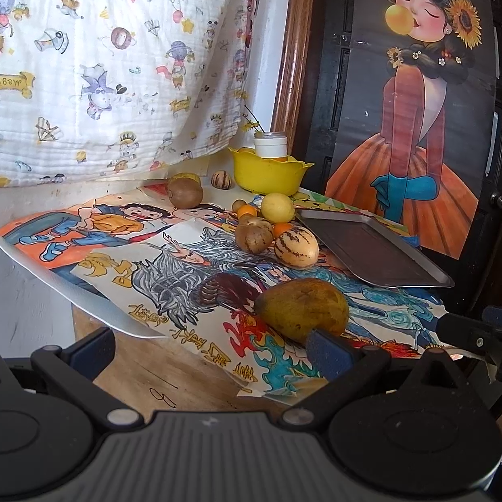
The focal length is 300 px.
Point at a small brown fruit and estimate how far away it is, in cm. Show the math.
Position in the image: (184, 193)
Edge pixels: (168, 193), (203, 193)
Span in the image = 203 − 168 = 35 px
Real span ≈ 6.3 cm
Depth = focal length × real span / span in the image = 300 × 6.3 / 35 = 54.0 cm
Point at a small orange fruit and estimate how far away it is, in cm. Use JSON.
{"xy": [245, 208], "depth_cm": 48.1}
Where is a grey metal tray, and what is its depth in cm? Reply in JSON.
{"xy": [377, 256], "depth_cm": 44.0}
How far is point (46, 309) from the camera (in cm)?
41.5
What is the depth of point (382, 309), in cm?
28.4
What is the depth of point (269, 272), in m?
0.331
